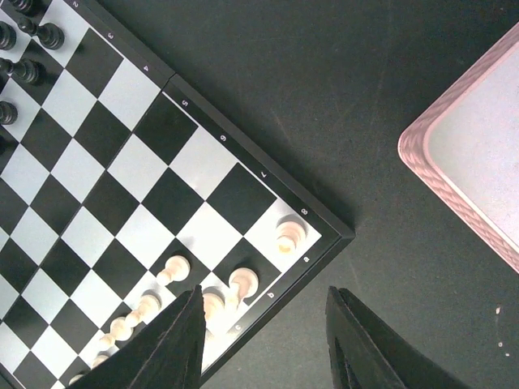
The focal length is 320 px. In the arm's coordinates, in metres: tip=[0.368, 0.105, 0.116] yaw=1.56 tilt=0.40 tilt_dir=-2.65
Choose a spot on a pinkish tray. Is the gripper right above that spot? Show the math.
Pinkish tray: at (460, 146)
Spot straight below the gripper: (291, 248)
Gap right in the picture ≈ 0.087 m
Gap up in the picture ≈ 0.051 m
Picture right, in the arm's axes = (cos(yaw), sin(yaw)) = (cos(1.56), sin(1.56)) = (0.011, 1.000)
Picture up, in the arm's axes = (-sin(yaw), cos(yaw)) = (-1.000, 0.011)
Move = gap right · picture right + gap up · picture up = 0.087 · (0.011, 1.000) + 0.051 · (-1.000, 0.011) = (-0.050, 0.088) m
Target = tip + move = (0.368, 0.105) + (-0.050, 0.088) = (0.318, 0.193) m
Length of the move = √((-0.050)² + 0.088²) = 0.101 m
Lined up (within 0.02 m)? 0.101 ≥ 0.02, so no
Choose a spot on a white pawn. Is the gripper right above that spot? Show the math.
White pawn: at (177, 269)
Spot straight below the gripper: (291, 248)
Gap right in the picture ≈ -0.072 m
Gap up in the picture ≈ -0.021 m
Picture right, in the arm's axes = (cos(yaw), sin(yaw)) = (cos(1.56), sin(1.56)) = (0.011, 1.000)
Picture up, in the arm's axes = (-sin(yaw), cos(yaw)) = (-1.000, 0.011)
Move = gap right · picture right + gap up · picture up = -0.072 · (0.011, 1.000) + (-0.021) · (-1.000, 0.011) = (0.020, -0.072) m
Target = tip + move = (0.368, 0.105) + (0.020, -0.072) = (0.388, 0.033) m
Length of the move = √(0.020² + (-0.072)²) = 0.075 m
Lined up (within 0.02 m)? 0.075 ≥ 0.02, so no
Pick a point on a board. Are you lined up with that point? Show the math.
Board: at (126, 174)
Spot straight below the gripper: (291, 248)
Gap right in the picture ≈ -0.108 m
Gap up in the picture ≈ 0.037 m
Picture right, in the arm's axes = (cos(yaw), sin(yaw)) = (cos(1.56), sin(1.56)) = (0.011, 1.000)
Picture up, in the arm's axes = (-sin(yaw), cos(yaw)) = (-1.000, 0.011)
Move = gap right · picture right + gap up · picture up = -0.108 · (0.011, 1.000) + 0.037 · (-1.000, 0.011) = (-0.038, -0.108) m
Target = tip + move = (0.368, 0.105) + (-0.038, -0.108) = (0.330, -0.003) m
Length of the move = √((-0.038)² + (-0.108)²) = 0.114 m
Lined up (within 0.02 m)? 0.114 ≥ 0.02, so no
